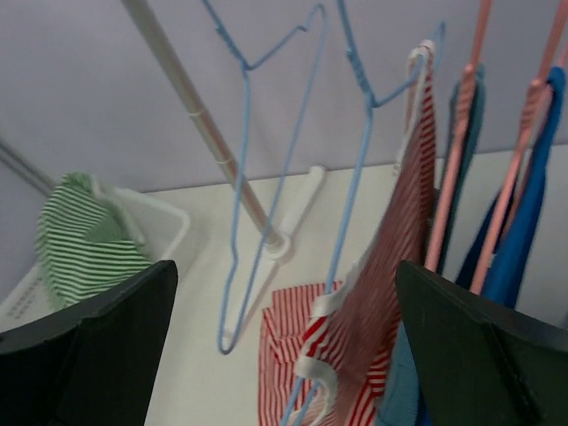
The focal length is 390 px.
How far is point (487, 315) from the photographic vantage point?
0.295 feet

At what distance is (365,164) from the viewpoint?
0.757 meters

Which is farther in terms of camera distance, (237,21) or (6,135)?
(6,135)

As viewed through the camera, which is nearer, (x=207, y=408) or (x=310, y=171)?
(x=207, y=408)

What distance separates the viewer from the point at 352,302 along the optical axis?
0.844 ft

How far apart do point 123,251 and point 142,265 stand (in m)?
0.041

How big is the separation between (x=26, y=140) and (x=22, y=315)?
0.354 metres

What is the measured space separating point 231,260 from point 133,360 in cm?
62.2

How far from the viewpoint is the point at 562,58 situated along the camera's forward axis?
511 millimetres

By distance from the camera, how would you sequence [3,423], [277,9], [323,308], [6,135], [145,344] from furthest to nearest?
[6,135] → [277,9] → [323,308] → [145,344] → [3,423]

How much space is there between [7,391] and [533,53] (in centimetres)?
66.3

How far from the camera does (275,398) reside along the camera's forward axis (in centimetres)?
55.2

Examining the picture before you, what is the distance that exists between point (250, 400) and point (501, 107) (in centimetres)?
59.7

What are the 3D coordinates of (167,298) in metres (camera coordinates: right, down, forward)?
(-0.042, 0.030, 0.139)

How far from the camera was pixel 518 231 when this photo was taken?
25.3cm

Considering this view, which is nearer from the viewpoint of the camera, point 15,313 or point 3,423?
point 3,423

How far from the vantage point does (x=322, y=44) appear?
558 mm

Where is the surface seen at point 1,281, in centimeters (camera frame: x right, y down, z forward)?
(-59.2, 14.3, 81.3)

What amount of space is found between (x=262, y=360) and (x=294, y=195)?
321 mm

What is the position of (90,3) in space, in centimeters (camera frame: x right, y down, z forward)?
(-27.1, -29.3, 54.8)

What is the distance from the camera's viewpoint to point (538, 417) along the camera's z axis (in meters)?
0.064

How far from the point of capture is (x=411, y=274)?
0.131 metres

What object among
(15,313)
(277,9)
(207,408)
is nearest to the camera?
(277,9)
